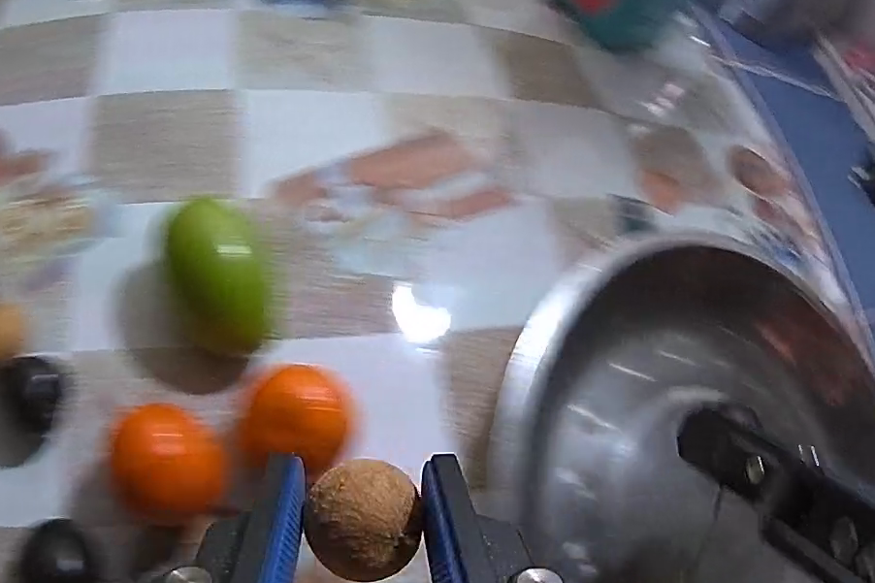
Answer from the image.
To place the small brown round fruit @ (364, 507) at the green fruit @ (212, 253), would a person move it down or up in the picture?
up
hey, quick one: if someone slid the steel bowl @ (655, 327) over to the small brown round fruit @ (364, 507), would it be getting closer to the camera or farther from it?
closer
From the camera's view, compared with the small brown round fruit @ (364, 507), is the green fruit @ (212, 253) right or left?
left
